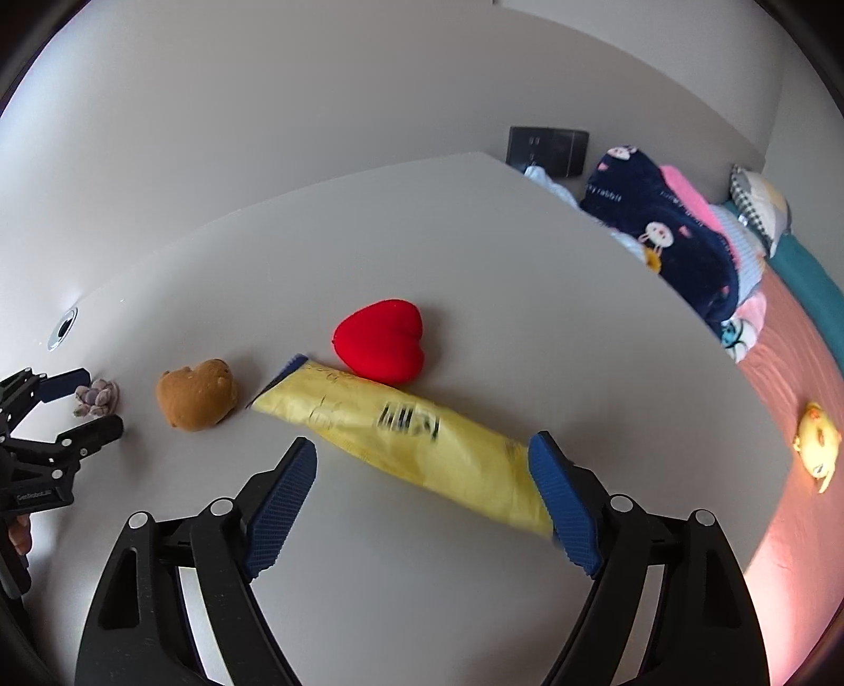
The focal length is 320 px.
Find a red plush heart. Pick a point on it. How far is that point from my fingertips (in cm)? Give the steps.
Where the fingertips would meet: pixel (424, 444), depth ≈ 12.9 cm
Red plush heart: pixel (376, 339), depth ≈ 15.2 cm
Ahead = object depth - fingertip depth = 15.2 - 12.9 = 2.3 cm
Right of the fingertips ≈ -2.2 cm
Down from the fingertips ≈ -4.4 cm
Distance = √(ahead² + right² + down²) = √(2.3² + (-2.2)² + (-4.4)²) = 5.4 cm
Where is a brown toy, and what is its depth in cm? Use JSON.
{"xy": [194, 399], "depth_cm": 12.9}
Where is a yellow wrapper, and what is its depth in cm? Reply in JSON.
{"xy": [417, 441], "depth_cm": 12.1}
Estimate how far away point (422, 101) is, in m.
0.280
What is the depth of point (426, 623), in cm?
9.7
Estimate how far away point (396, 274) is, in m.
0.210
